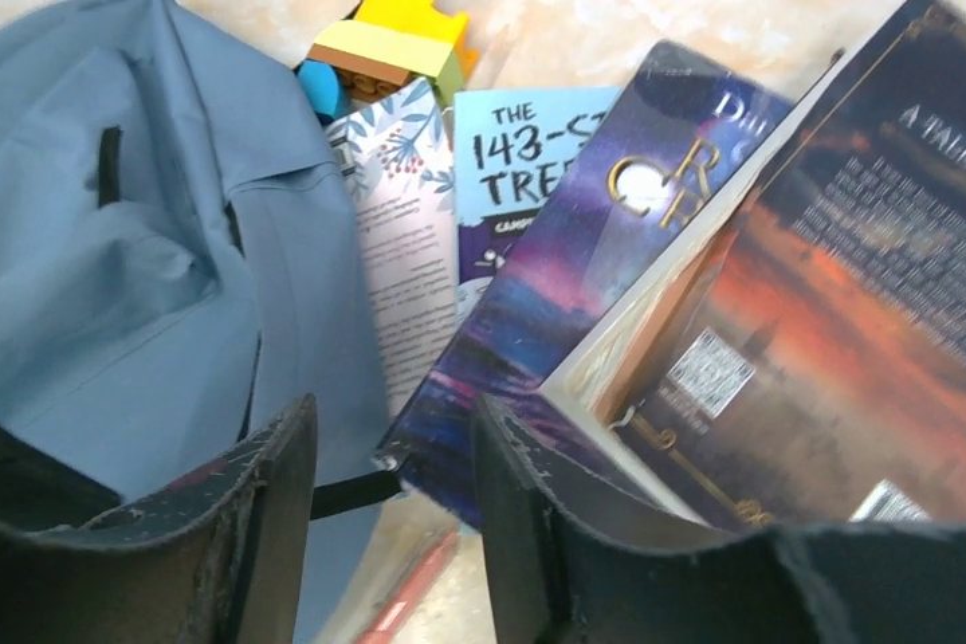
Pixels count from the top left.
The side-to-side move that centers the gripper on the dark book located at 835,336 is 144 millimeters right.
